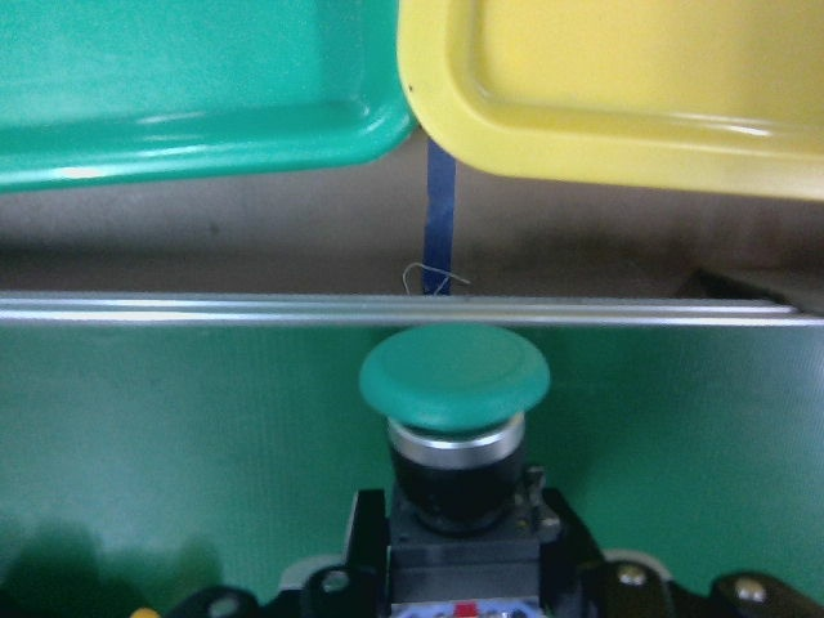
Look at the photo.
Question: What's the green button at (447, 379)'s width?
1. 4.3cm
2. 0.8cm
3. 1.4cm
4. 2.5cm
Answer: 1

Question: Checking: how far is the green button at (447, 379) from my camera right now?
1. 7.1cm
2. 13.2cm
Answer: 2

